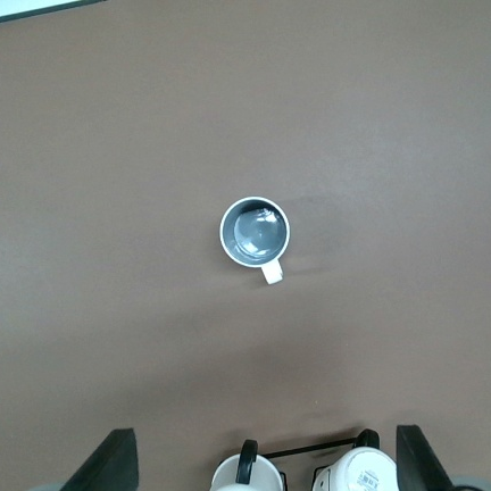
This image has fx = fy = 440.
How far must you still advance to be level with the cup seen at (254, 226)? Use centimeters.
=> 44.0
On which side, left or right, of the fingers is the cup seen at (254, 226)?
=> left
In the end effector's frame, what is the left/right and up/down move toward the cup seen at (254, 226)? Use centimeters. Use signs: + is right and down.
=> (-4.2, -7.4)
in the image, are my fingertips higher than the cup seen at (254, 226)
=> no
